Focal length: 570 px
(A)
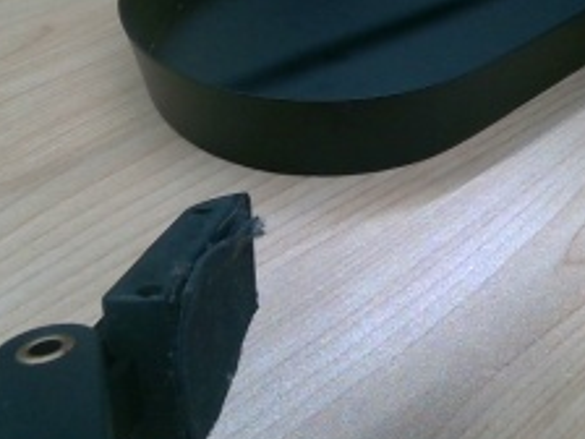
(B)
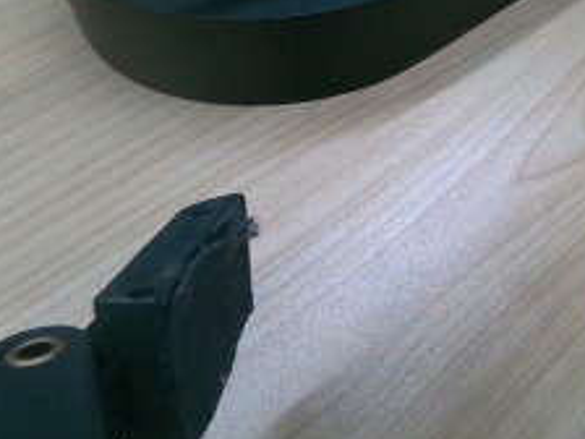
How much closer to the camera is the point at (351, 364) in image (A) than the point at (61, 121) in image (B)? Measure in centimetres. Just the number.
4.0
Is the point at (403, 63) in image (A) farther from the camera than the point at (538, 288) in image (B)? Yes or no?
yes
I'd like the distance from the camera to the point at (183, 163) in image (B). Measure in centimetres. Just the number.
16.7
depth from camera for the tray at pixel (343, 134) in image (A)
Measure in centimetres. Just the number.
17.0
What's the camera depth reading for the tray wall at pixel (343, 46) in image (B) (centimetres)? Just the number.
16.3
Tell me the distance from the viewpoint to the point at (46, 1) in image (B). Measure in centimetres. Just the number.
22.3
